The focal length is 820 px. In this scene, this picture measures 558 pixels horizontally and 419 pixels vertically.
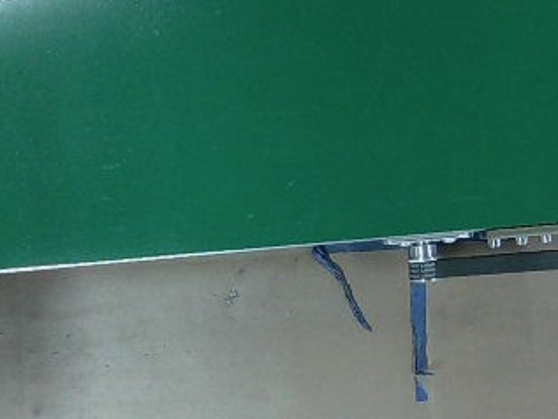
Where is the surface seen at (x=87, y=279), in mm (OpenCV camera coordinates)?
(-121, 44, 531)

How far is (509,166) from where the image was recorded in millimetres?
437

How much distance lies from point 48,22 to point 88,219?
0.363ft

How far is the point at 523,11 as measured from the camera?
0.439 m

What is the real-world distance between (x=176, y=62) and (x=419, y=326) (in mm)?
217

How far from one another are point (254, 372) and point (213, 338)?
1.31 inches

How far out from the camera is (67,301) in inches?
20.95

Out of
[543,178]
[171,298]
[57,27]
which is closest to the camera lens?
[543,178]

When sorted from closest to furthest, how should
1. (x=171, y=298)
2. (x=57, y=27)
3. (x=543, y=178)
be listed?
(x=543, y=178) < (x=57, y=27) < (x=171, y=298)

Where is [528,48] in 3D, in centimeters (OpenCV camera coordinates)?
(13.6, -8.8, 43.9)

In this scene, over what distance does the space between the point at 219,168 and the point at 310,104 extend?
0.061 metres

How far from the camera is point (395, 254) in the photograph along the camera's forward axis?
0.513m

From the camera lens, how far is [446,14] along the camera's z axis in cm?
44.3

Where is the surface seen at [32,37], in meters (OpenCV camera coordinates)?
(-0.134, -0.094, 0.466)

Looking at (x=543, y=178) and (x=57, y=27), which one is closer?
(x=543, y=178)

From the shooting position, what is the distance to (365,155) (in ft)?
1.462

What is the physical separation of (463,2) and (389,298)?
0.610 feet

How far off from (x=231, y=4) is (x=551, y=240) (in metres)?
0.218

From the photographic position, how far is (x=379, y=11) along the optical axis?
1.467ft

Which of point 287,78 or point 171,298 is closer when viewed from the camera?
point 287,78

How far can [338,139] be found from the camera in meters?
0.447

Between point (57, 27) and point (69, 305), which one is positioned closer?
point (57, 27)

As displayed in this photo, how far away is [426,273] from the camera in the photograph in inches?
18.21
